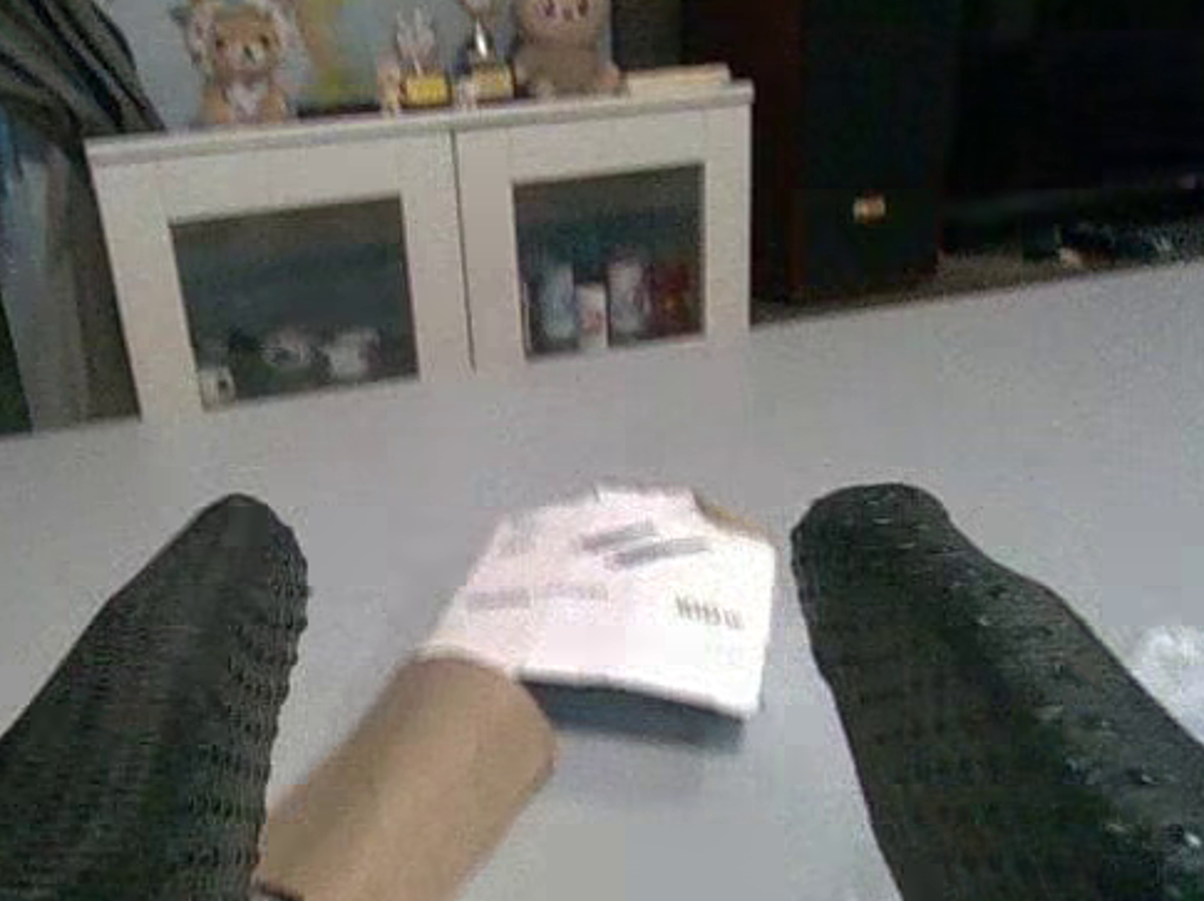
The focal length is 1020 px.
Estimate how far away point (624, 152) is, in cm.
110.1
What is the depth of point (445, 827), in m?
0.256
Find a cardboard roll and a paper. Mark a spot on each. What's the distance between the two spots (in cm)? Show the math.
Cardboard roll: at (405, 805), depth ≈ 25.8 cm
Paper: at (629, 591), depth ≈ 32.7 cm
Difference in the image plane ≈ 8.2 cm
Depth difference = 32.7 − 25.8 = 6.9 cm
Straight-line distance = √(difference in the image plane² + depth difference²) = √(8.2² + 6.9²) = 10.7 cm
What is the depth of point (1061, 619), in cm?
7.3
